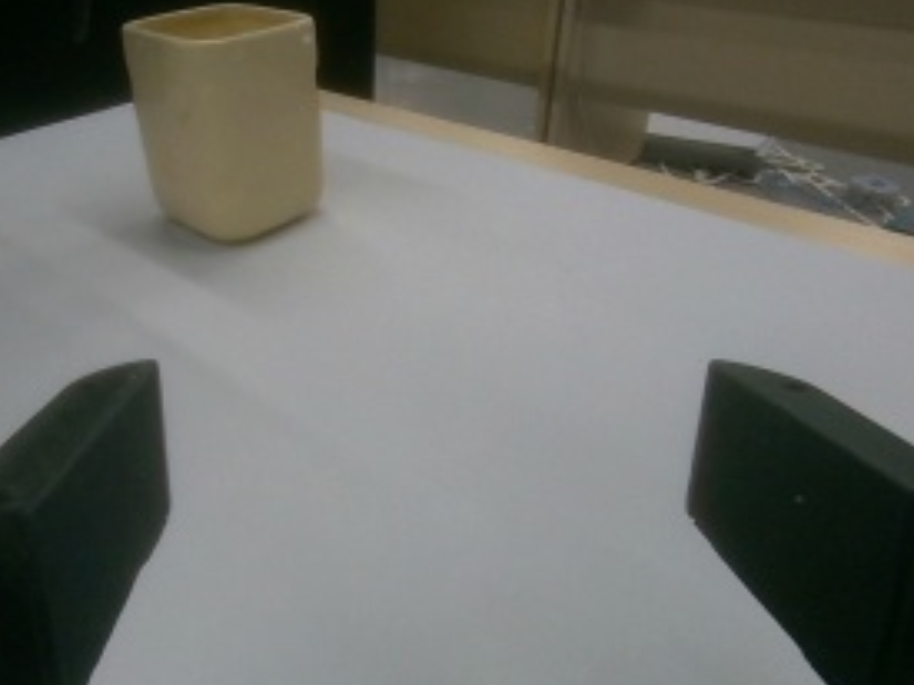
estimated depth of the cup @ <224, 114> (cm): 36.6
the cup @ <224, 114> aperture needed (cm): 10.1
